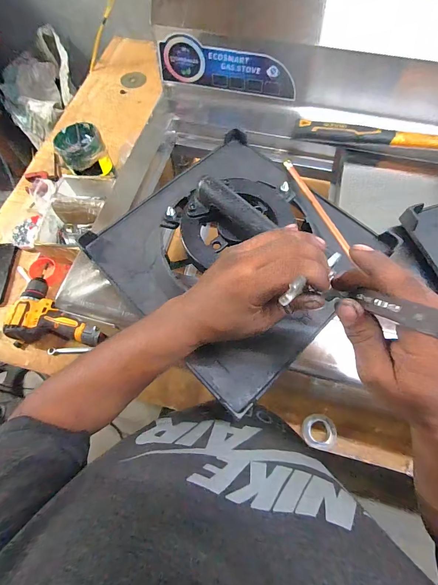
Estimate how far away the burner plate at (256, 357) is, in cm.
35.0
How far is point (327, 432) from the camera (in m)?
0.569
